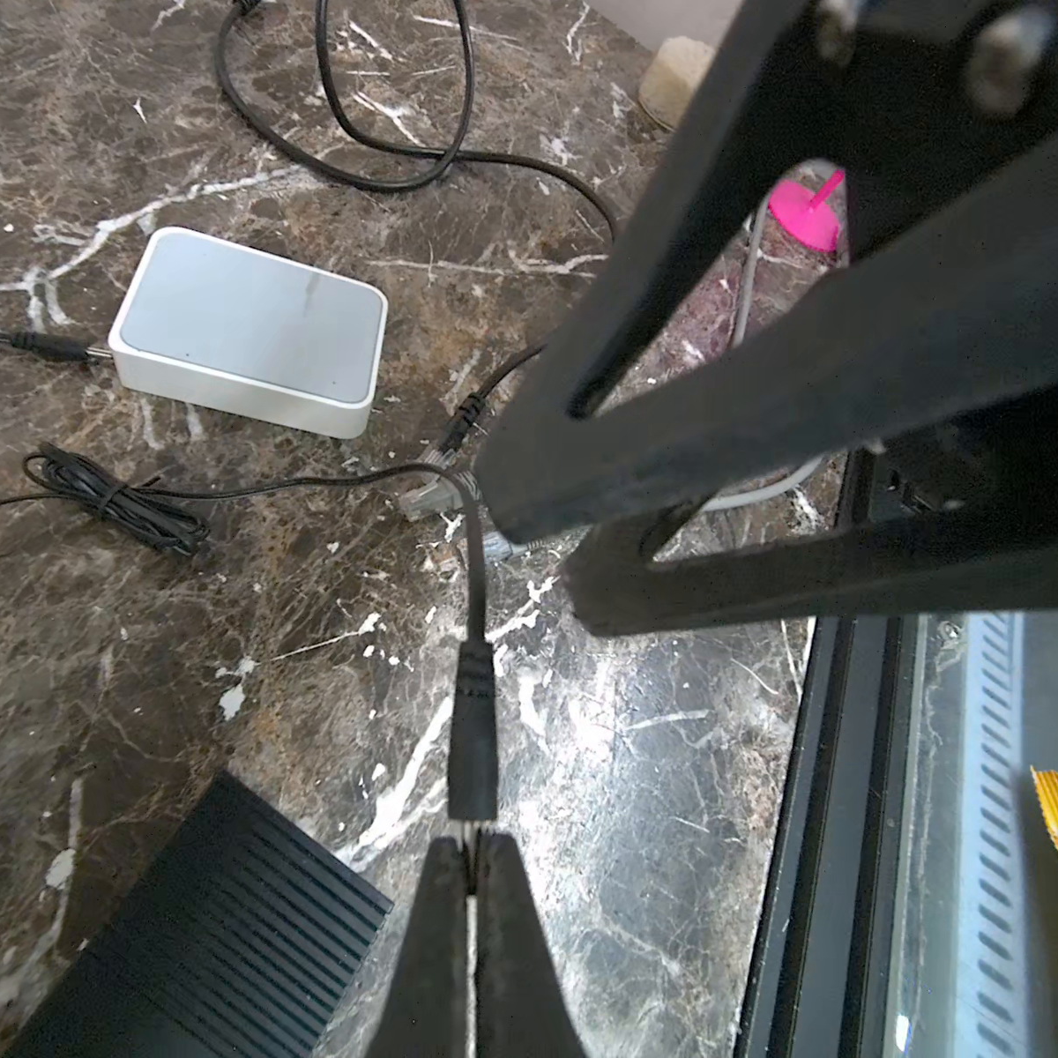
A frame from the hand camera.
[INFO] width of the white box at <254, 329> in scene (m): 0.073
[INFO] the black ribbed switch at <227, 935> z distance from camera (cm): 16.4
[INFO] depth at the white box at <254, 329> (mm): 252
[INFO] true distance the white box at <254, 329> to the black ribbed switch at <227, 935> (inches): 8.1
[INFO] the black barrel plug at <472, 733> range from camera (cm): 9.6
